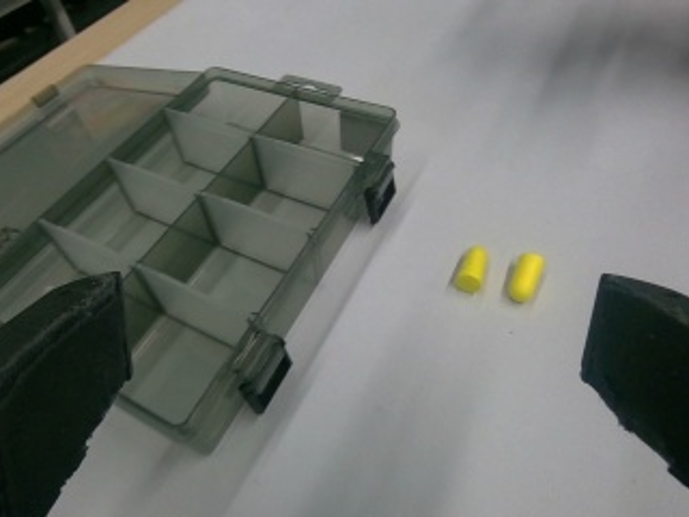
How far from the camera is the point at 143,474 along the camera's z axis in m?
0.19

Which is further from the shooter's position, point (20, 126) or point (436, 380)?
point (20, 126)

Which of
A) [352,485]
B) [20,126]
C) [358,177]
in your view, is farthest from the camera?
[20,126]

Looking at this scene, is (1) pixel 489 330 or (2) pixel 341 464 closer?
(2) pixel 341 464

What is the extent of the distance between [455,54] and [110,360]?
0.37m

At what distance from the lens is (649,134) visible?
12.18 inches

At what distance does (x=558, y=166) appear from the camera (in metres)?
0.29

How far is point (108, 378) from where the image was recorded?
0.244ft

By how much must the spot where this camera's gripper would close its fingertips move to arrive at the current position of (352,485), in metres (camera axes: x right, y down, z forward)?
(0.001, 0.084, 0.074)

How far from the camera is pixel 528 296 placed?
9.02 inches

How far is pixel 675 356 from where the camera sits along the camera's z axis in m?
0.07

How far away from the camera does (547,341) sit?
224mm

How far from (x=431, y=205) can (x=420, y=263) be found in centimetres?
4.3

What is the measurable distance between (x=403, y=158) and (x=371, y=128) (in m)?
0.04

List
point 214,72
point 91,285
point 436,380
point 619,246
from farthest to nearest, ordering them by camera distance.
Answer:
point 214,72 → point 619,246 → point 436,380 → point 91,285

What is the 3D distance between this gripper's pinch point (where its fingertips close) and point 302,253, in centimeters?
9.2

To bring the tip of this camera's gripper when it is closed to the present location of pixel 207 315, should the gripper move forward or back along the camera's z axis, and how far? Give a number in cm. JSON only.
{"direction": "forward", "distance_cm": 9.0}

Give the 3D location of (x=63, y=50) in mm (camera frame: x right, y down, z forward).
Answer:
(-284, -210, 452)

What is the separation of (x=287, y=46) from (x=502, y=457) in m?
0.34

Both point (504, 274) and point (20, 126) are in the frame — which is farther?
point (20, 126)

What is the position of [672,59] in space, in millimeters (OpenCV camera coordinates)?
(241, -147, 358)

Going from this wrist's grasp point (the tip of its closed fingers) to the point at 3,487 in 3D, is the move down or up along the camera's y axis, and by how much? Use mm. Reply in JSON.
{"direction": "down", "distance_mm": 19}

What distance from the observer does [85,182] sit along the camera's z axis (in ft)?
0.79

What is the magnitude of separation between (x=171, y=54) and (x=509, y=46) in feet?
0.92

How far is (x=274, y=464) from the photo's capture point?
0.632 ft

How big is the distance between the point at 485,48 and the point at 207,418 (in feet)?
1.13

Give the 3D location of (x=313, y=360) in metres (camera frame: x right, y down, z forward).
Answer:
(-0.015, 0.048, 0.219)
